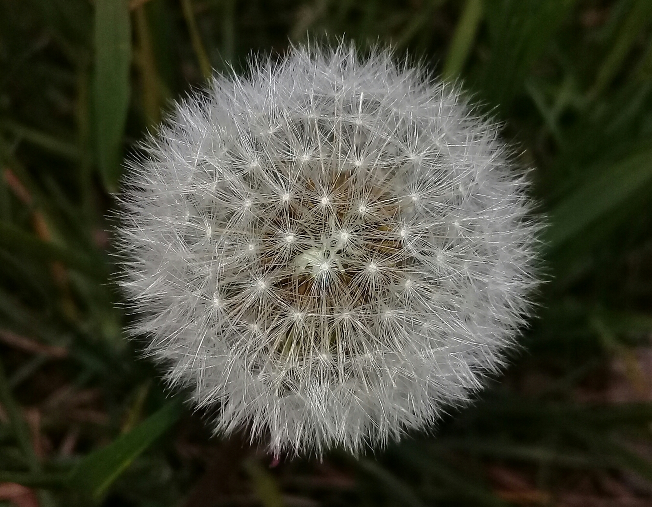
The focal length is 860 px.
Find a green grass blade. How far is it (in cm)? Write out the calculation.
Position in the image: (122, 451)
Endpoints: (75, 487), (181, 404)
Apparent size = √((181 − 75)² + (487 − 404)²) = 135 px
Physical size ≈ 1.5 cm
Distance from the camera = focal length × physical size ÷ apparent size = 860 × 1.5 ÷ 135 = 9.6 cm
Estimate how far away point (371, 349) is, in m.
0.095
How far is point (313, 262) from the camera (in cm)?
9.5
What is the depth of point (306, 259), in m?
0.095
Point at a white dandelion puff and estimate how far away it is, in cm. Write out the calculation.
Position in the image: (327, 251)
Endpoints: (119, 228), (536, 270)
Apparent size = √((536 − 119)² + (270 − 228)²) = 419 px
Physical size ≈ 4.7 cm
Distance from the camera = focal length × physical size ÷ apparent size = 860 × 4.7 ÷ 419 = 9.6 cm
